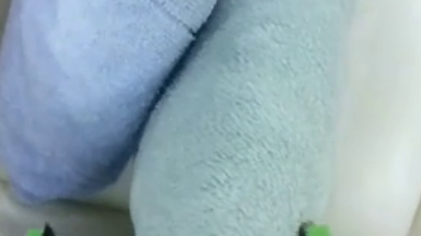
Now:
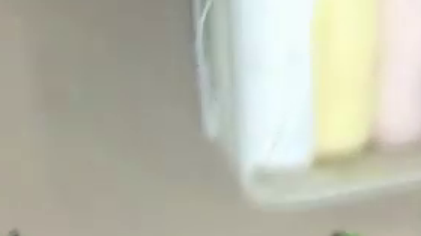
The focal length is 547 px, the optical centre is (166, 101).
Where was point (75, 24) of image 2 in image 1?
out of view
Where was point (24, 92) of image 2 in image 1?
out of view
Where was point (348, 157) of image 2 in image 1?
out of view
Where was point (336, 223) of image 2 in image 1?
out of view
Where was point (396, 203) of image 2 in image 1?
out of view
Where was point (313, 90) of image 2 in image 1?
out of view
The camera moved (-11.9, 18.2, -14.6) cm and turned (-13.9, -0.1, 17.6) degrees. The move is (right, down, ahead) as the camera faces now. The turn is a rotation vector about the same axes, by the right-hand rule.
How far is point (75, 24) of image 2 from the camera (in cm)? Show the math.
Same point in image 1: out of view, so can't triangulate
Depth by eye: about 47.3 cm
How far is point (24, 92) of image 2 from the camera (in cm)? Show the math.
Same point in image 1: out of view, so can't triangulate
Depth by eye: about 48.9 cm
